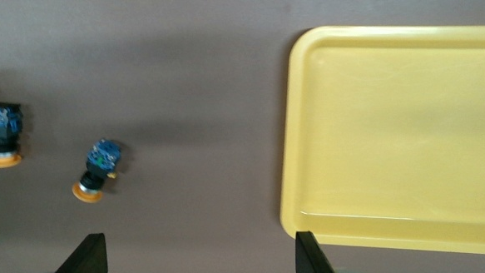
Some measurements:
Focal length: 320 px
**For alignment with the yellow tray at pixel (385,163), what lateral step should the arm take in centimeters?**
right by 21.2cm

**How much distance separates the camera from the yellow tray in centimeters?**
39.0cm

